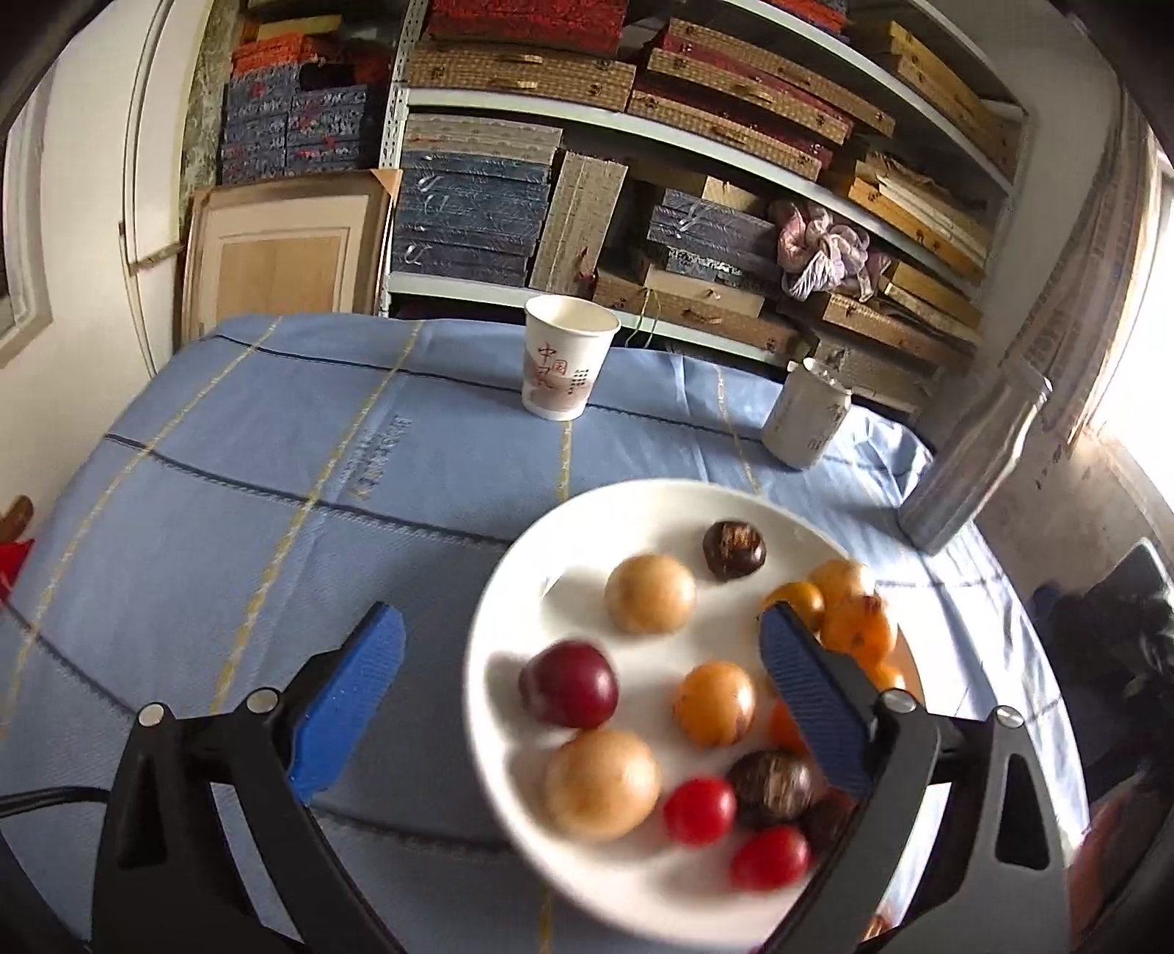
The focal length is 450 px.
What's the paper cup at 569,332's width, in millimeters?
60 mm.
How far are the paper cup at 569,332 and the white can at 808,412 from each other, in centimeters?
21.5 cm.
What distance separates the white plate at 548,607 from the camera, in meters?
0.210 m.
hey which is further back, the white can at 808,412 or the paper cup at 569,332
The white can.
